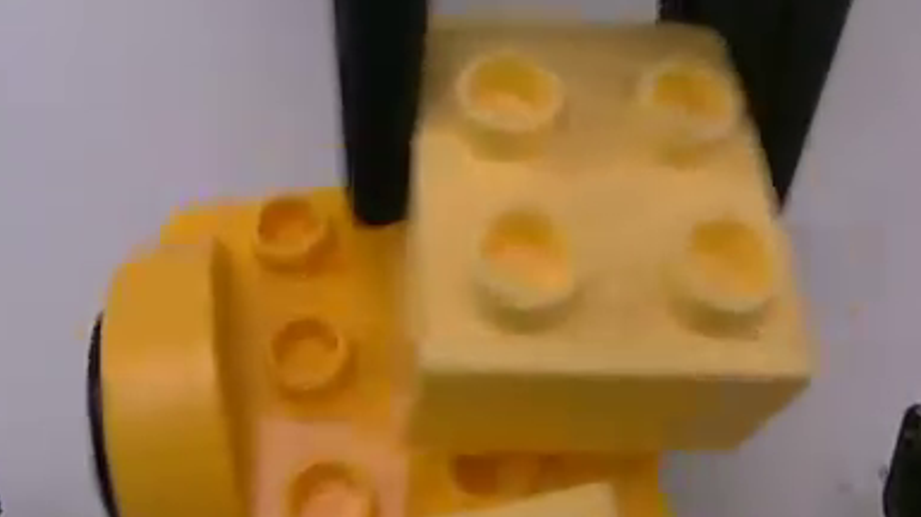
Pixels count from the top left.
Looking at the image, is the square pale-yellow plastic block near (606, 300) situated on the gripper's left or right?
Looks like right.
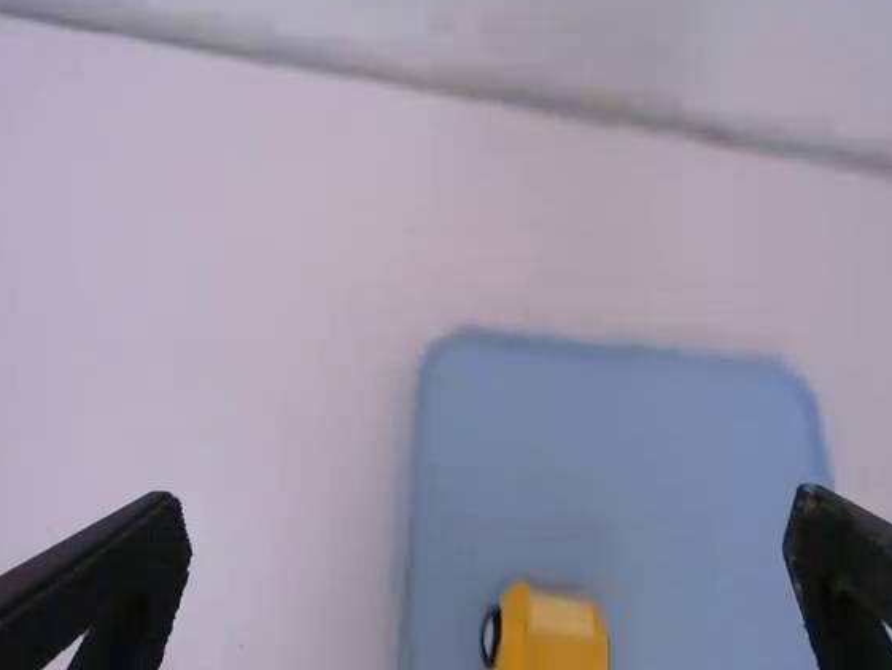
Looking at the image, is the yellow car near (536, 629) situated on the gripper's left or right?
Looks like right.
